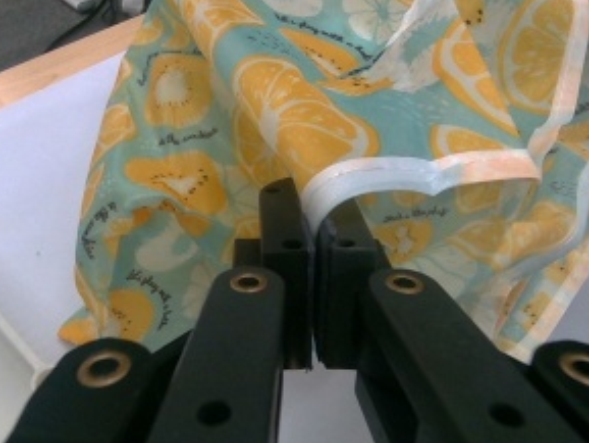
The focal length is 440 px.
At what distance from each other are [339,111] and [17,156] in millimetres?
303

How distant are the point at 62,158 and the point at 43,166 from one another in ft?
0.05

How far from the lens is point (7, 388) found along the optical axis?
0.761 ft

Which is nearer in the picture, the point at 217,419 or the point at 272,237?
the point at 217,419

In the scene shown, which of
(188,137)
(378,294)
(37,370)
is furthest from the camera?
(37,370)

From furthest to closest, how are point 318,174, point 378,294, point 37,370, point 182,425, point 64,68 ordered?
point 64,68 → point 37,370 → point 318,174 → point 378,294 → point 182,425

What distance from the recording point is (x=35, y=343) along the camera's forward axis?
0.25m

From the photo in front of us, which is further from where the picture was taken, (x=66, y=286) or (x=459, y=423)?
(x=66, y=286)

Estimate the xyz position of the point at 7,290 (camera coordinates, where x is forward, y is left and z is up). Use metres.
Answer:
(0.264, 0.179, -0.043)

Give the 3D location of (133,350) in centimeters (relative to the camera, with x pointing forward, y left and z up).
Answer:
(6.3, 2.4, -1.9)

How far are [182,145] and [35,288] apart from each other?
17.2 cm

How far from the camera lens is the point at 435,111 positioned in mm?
124

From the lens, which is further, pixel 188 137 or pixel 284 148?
pixel 188 137

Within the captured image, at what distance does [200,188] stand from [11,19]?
1598mm

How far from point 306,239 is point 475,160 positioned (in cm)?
5.1

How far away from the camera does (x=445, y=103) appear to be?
0.12 metres

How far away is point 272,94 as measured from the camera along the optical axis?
11.8cm

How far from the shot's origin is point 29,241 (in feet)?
0.94

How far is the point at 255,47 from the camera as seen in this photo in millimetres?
130

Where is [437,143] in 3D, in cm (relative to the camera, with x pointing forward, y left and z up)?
(11.5, -3.6, 2.0)

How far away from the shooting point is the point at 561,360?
0.06 m

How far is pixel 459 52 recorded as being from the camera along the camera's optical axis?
5.12 inches
